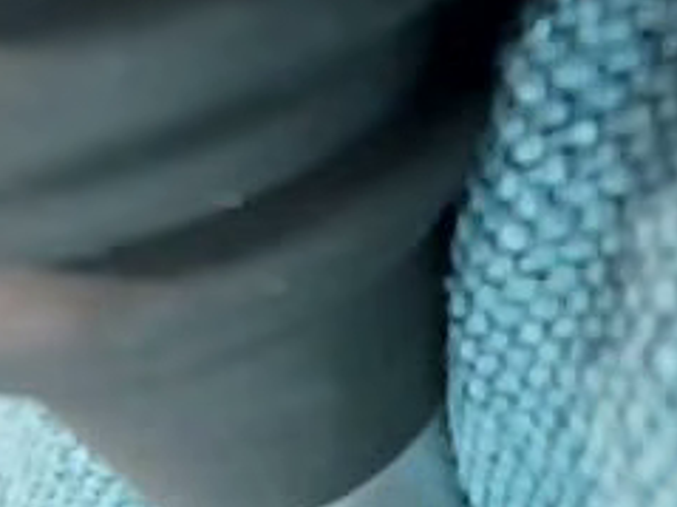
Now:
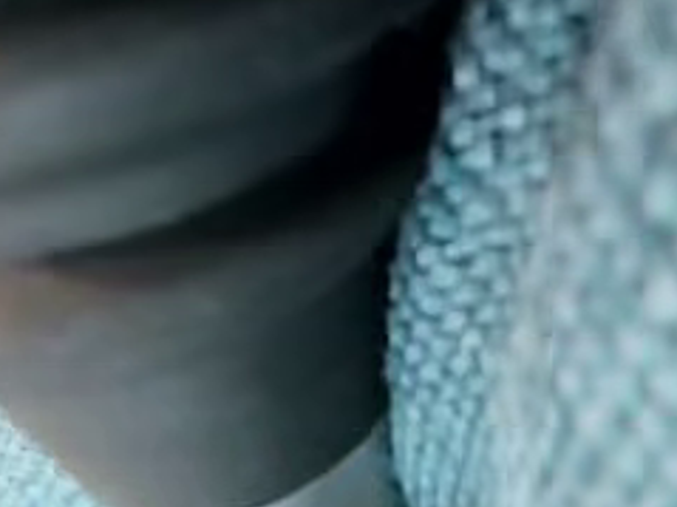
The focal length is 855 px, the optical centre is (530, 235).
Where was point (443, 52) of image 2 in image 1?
moved
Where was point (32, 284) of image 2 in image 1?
moved
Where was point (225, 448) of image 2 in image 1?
on the gripper
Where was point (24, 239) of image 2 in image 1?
moved
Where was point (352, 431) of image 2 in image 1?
on the gripper
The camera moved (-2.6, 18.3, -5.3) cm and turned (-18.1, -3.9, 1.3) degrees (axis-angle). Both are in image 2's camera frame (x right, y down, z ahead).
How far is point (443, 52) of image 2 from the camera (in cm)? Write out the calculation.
Match in image 1: it moved, so can't triangulate
Estimated depth ≈ 6.3 cm
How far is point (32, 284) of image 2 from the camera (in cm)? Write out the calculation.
Match in image 1: it moved, so can't triangulate
Estimated depth ≈ 5.6 cm
